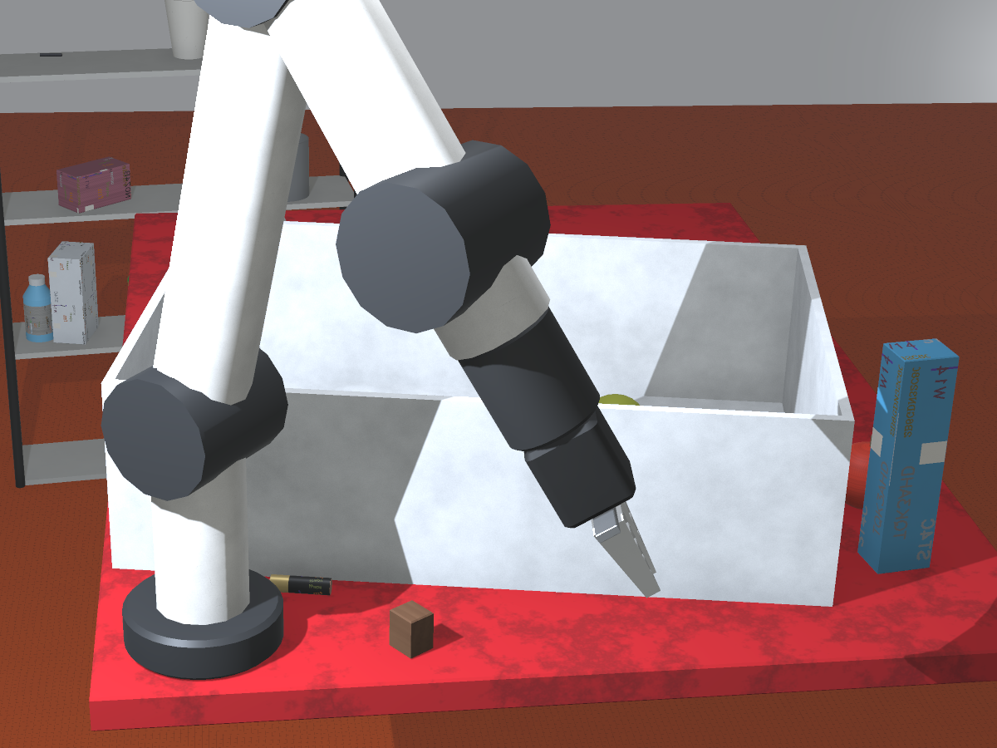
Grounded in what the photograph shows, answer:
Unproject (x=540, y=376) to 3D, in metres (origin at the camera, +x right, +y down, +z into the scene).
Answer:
(0.026, 0.002, 1.180)

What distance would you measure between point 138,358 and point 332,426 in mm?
199

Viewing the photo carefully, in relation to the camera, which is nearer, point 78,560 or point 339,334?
point 339,334

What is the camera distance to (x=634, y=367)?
6.284 feet

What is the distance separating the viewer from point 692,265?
186.7 centimetres

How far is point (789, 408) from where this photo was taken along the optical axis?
6.090 ft

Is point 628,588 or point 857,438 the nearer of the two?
point 628,588

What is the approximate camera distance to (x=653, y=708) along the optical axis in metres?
3.08

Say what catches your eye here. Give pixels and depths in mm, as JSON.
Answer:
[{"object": "box", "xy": [907, 455], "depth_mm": 1575}, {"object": "battery", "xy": [302, 584], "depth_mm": 1552}]

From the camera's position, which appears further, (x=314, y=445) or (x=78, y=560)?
(x=78, y=560)

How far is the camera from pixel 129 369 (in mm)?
1575

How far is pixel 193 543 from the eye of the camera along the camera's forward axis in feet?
4.65

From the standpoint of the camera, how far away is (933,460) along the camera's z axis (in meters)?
1.58

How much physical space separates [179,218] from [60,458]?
101.44 inches

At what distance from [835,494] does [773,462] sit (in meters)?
0.06

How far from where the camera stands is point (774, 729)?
3033mm

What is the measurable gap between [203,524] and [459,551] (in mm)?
243

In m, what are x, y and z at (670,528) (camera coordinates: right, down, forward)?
(0.140, 0.125, 1.545)
